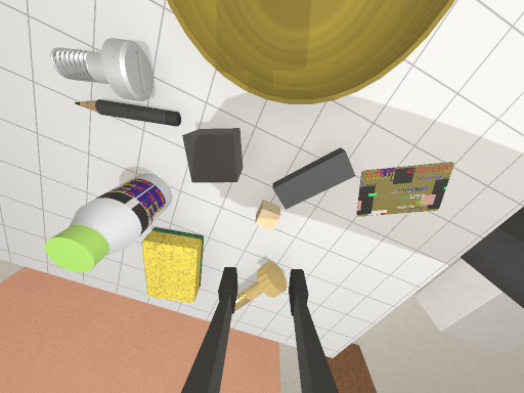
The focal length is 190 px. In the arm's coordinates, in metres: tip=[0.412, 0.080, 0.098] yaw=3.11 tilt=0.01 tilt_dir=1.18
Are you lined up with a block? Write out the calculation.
Block: at (267, 215)
Spot straight below the gripper: (265, 210)
Error right in the picture ≈ 0.002 m
Error up in the picture ≈ -0.005 m
Picture right, in the arm's axes = (cos(yaw), sin(yaw)) = (cos(3.11), sin(3.11)) = (-1.000, 0.032)
Picture up, in the arm's axes = (-sin(yaw), cos(yaw)) = (-0.032, -1.000)
Move = error right * picture right + error up * picture up = 0.002 * (-1.000, 0.032) + (-0.005) * (-0.032, -1.000) = (-0.002, 0.005) m
Target = tip + move = (0.412, 0.080) + (-0.002, 0.005) = (0.410, 0.085) m
Distance to move = sqrt((-0.002)^2 + 0.005^2) = 0.005 m
Lined up (within 0.02 m)? 0.005 < 0.02, so yes
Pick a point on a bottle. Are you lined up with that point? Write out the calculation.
Bottle: at (110, 223)
Spot straight below the gripper: (265, 210)
Error right in the picture ≈ -0.111 m
Error up in the picture ≈ 0.019 m, ignoring height (the point only appears below the landing spot because of the viewpoint)
Picture right, in the arm's axes = (cos(yaw), sin(yaw)) = (cos(3.11), sin(3.11)) = (-1.000, 0.032)
Picture up, in the arm's axes = (-sin(yaw), cos(yaw)) = (-0.032, -1.000)
Move = error right * picture right + error up * picture up = -0.111 * (-1.000, 0.032) + 0.019 * (-0.032, -1.000) = (0.110, -0.023) m
Target = tip + move = (0.412, 0.080) + (0.110, -0.023) = (0.522, 0.057) m
Distance to move = sqrt(0.110^2 + (-0.023)^2) = 0.112 m
Lined up (within 0.02 m)? 0.112 >= 0.02, so no
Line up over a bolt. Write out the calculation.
Bolt: at (267, 282)
Spot straight below the gripper: (265, 210)
Error right in the picture ≈ 0.005 m
Error up in the picture ≈ -0.087 m
Picture right, in the arm's axes = (cos(yaw), sin(yaw)) = (cos(3.11), sin(3.11)) = (-1.000, 0.032)
Picture up, in the arm's axes = (-sin(yaw), cos(yaw)) = (-0.032, -1.000)
Move = error right * picture right + error up * picture up = 0.005 * (-1.000, 0.032) + (-0.087) * (-0.032, -1.000) = (-0.002, 0.087) m
Target = tip + move = (0.412, 0.080) + (-0.002, 0.087) = (0.410, 0.167) m
Distance to move = sqrt((-0.002)^2 + 0.087^2) = 0.087 m
Lined up already (within 0.02 m)? 0.087 >= 0.02, so no
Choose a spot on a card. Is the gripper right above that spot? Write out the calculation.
Card: at (403, 188)
Spot straight below the gripper: (265, 210)
Error right in the picture ≈ 0.141 m
Error up in the picture ≈ 0.019 m
Picture right, in the arm's axes = (cos(yaw), sin(yaw)) = (cos(3.11), sin(3.11)) = (-1.000, 0.032)
Picture up, in the arm's axes = (-sin(yaw), cos(yaw)) = (-0.032, -1.000)
Move = error right * picture right + error up * picture up = 0.141 * (-1.000, 0.032) + 0.019 * (-0.032, -1.000) = (-0.142, -0.014) m
Target = tip + move = (0.412, 0.080) + (-0.142, -0.014) = (0.270, 0.066) m
Distance to move = sqrt((-0.142)^2 + (-0.014)^2) = 0.143 m
Lined up (within 0.02 m)? 0.143 >= 0.02, so no
